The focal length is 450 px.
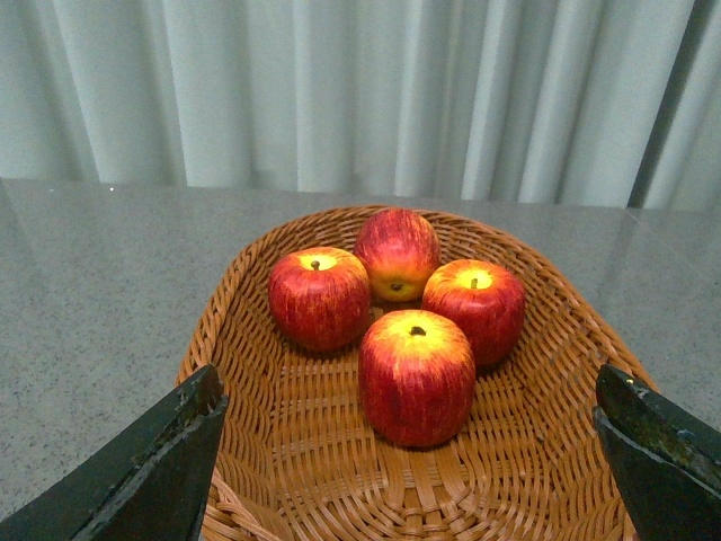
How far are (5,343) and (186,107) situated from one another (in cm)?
38.3

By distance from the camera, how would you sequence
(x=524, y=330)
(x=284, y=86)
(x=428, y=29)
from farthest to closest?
1. (x=284, y=86)
2. (x=428, y=29)
3. (x=524, y=330)

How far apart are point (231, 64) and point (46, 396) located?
0.472m

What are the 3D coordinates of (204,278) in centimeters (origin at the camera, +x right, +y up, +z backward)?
(-15.0, -0.1, -43.0)

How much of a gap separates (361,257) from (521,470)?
180mm

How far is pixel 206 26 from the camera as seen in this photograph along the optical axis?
55.9cm

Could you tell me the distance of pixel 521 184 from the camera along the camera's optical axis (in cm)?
66.2

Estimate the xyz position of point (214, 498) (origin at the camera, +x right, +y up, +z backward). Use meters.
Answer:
(-0.056, -0.085, -0.171)

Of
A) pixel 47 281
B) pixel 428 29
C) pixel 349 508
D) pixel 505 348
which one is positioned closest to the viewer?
pixel 349 508

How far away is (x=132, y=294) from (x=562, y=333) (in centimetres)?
35.6

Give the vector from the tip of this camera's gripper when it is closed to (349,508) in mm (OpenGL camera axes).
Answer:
(-14, -94, -121)

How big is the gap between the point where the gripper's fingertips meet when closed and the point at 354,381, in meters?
0.206

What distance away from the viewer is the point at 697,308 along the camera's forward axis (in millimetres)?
414

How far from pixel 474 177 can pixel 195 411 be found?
24.08 inches

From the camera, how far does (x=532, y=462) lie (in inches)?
9.75

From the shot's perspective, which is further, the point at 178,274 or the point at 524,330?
the point at 178,274

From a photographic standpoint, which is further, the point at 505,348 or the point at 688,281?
the point at 688,281

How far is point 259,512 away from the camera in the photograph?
7.37 inches

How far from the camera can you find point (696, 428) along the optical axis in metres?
0.076

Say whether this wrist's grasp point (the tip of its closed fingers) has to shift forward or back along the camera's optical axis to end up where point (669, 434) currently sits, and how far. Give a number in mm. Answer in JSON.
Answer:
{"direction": "back", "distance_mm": 24}

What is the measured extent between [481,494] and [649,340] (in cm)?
23.0

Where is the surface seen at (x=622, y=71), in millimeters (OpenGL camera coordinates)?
(338, 265, -574)

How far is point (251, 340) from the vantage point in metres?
0.297

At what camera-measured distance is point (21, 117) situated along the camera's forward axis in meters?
0.621

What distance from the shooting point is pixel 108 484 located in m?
0.064

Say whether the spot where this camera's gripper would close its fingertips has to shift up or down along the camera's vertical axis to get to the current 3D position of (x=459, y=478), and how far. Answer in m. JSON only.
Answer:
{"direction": "down", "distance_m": 0.086}
